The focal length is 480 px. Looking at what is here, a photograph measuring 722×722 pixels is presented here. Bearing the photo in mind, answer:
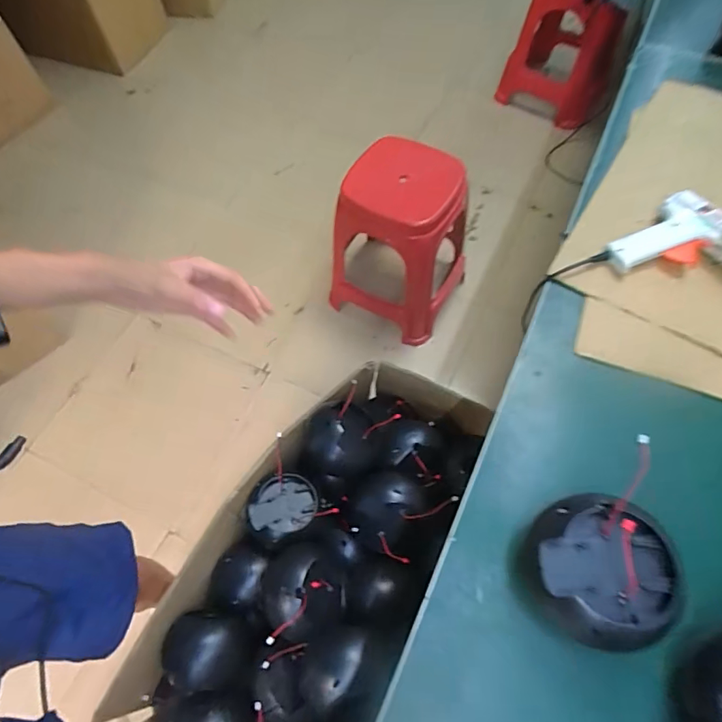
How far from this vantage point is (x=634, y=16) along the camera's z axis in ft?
4.635

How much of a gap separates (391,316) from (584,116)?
3.634 ft

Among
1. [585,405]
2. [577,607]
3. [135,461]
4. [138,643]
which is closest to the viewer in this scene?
[577,607]

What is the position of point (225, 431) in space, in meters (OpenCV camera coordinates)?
(-0.384, 0.199, 1.363)

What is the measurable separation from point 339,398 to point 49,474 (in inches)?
38.27

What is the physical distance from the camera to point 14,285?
44.6cm

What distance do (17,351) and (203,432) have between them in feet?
2.016

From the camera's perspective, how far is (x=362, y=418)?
2.730ft

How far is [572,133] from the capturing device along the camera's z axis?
1782 mm

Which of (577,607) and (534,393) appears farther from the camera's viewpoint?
(534,393)

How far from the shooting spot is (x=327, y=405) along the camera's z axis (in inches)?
31.90

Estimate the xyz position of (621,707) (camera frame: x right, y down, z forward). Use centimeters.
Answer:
(23.2, 30.8, 42.7)

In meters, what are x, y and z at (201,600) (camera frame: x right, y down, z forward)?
(-0.256, 0.385, 0.770)

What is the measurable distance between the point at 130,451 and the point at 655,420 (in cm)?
128.2

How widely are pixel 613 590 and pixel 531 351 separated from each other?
0.279 m

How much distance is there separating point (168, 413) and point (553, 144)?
167.6 centimetres

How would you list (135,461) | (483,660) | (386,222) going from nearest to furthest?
1. (483,660)
2. (386,222)
3. (135,461)

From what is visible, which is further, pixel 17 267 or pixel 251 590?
pixel 251 590

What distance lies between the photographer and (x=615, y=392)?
575mm

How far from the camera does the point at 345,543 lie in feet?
2.632

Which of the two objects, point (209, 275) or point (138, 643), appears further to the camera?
point (138, 643)

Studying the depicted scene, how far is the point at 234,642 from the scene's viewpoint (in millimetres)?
715

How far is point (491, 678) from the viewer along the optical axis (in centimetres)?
45.5
